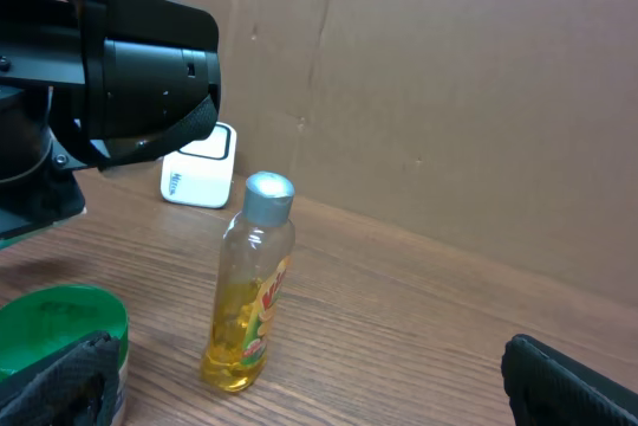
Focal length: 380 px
how far r the fingers from the yellow bottle at (259, 236)
(Unit: cm) Return JSON.
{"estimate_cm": 15.2}

